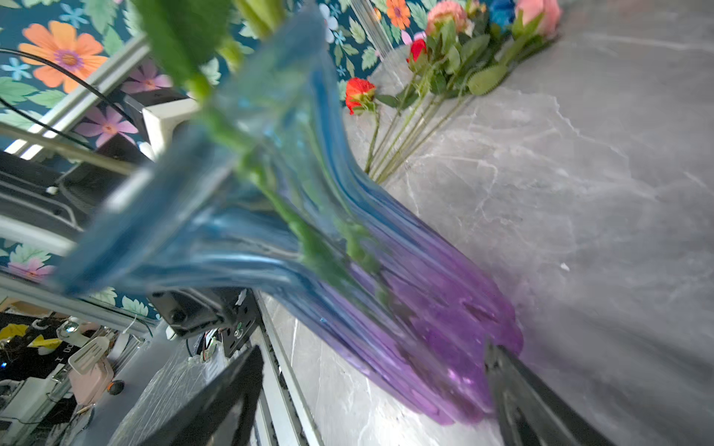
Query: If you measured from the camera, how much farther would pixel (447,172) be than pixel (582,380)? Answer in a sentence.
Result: Pixel (447,172) sits deeper in the scene than pixel (582,380), by 17.5 centimeters.
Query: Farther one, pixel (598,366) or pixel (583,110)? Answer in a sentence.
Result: Seen from the camera, of pixel (598,366) and pixel (583,110) the further one is pixel (583,110).
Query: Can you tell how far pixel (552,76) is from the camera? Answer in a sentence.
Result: The distance from the camera to pixel (552,76) comes out to 31.3 centimeters.
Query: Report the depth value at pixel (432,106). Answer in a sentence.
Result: The photo places pixel (432,106) at a depth of 44.8 centimeters.
